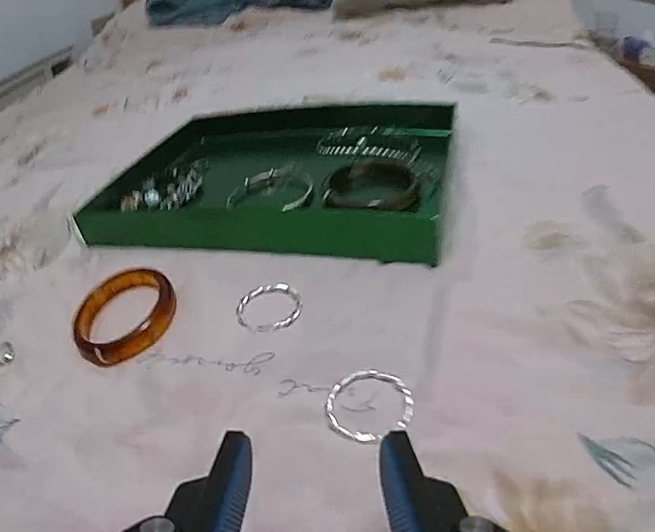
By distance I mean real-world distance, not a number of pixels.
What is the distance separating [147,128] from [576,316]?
0.586 m

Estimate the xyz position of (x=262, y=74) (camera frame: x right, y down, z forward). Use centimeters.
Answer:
(-11.3, -34.4, 75.3)

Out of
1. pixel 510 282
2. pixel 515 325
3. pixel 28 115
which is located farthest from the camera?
pixel 28 115

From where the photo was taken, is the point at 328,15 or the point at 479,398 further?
the point at 328,15

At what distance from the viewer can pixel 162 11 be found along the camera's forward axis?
135.9 centimetres

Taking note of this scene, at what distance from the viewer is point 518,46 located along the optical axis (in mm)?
809

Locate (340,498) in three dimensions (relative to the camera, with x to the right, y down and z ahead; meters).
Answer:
(0.006, 0.093, 0.165)

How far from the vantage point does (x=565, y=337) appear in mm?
211

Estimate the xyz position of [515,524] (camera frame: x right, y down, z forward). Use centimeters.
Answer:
(7.4, 9.7, 14.3)

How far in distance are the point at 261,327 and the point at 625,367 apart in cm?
19.9

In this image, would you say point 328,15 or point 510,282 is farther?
point 328,15

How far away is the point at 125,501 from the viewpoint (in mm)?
173

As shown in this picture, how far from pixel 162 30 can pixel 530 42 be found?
47.12 inches

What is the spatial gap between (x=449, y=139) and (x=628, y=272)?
216mm

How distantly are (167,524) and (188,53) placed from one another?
130.6cm

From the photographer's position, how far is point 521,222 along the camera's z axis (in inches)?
11.57

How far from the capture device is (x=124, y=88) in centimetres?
92.4

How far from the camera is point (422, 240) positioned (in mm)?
266

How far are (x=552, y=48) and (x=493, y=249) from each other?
2.668 feet

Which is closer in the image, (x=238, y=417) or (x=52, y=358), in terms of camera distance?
(x=238, y=417)

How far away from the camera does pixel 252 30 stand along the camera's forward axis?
126.4cm

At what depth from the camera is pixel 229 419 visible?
0.204 meters

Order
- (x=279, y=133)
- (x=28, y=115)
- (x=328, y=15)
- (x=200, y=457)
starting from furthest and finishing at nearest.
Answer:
(x=328, y=15)
(x=28, y=115)
(x=279, y=133)
(x=200, y=457)
